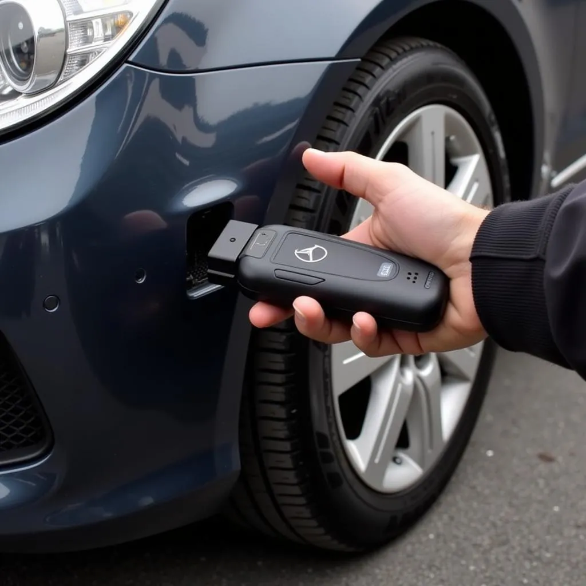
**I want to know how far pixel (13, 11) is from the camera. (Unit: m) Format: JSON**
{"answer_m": 1.26}

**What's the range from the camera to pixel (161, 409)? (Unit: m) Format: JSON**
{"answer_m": 1.34}

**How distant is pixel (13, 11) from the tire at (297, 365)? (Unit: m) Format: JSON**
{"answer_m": 0.52}

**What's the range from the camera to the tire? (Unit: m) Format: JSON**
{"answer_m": 1.44}

